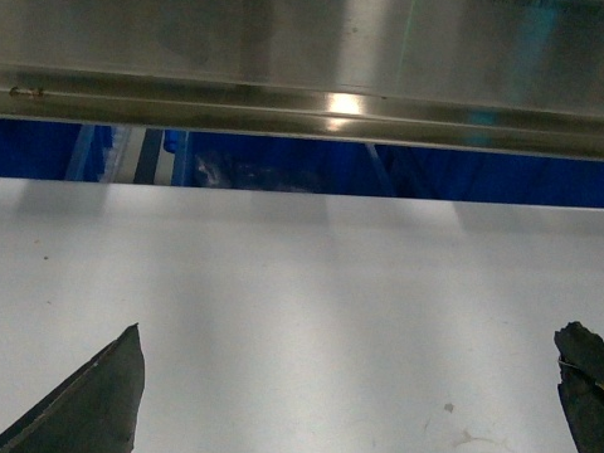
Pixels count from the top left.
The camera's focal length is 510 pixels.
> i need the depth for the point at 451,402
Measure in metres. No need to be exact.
about 0.29 m
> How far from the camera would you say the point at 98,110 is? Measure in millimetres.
about 292 mm
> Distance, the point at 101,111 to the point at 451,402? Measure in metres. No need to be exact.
about 0.26 m
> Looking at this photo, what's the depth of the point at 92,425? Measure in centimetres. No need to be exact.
about 8 cm
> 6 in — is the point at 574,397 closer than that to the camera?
yes
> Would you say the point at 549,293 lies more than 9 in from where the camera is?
yes
